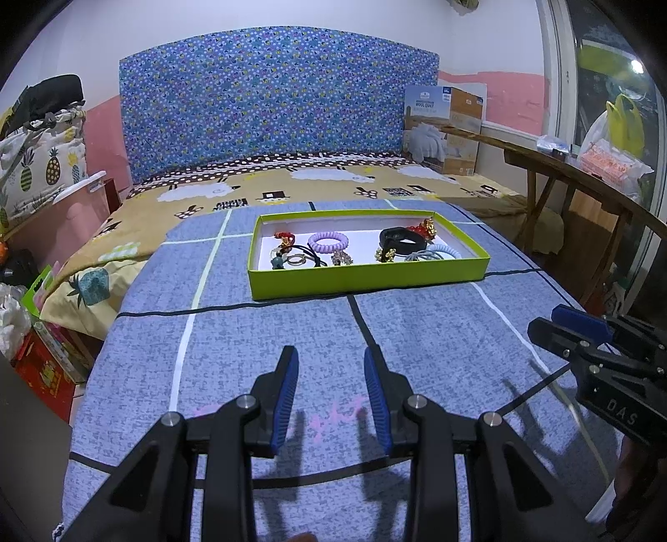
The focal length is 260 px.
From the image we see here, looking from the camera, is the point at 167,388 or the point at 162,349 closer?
the point at 167,388

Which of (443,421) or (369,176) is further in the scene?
(369,176)

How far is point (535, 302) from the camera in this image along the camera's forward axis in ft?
0.817

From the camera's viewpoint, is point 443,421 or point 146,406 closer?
point 443,421

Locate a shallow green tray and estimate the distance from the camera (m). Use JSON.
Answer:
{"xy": [367, 279], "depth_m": 0.252}

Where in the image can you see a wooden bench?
(584, 184)

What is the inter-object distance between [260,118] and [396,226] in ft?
3.975

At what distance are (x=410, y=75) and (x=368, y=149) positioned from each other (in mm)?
619

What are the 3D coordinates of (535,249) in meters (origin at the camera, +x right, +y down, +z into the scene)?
(0.896, -0.161, 0.847)

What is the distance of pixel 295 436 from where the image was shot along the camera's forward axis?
0.457 ft

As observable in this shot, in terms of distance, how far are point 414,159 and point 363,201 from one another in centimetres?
116.7

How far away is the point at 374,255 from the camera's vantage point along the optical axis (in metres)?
0.319

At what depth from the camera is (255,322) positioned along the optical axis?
0.220 meters

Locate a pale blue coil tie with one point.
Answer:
(444, 252)

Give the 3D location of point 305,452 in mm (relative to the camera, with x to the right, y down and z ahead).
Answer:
(-15, 99, 130)

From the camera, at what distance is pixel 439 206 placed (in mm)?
507

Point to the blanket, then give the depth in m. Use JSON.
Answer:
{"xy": [417, 334], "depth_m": 0.214}

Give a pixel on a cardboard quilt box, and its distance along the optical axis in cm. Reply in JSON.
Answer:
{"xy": [446, 129], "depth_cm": 58.5}

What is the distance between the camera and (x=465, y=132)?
0.523 meters

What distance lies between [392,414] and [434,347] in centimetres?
14.6

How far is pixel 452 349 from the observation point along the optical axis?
0.199 metres

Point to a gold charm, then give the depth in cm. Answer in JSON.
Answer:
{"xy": [427, 226], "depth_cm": 34.7}

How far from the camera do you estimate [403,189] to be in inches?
33.93
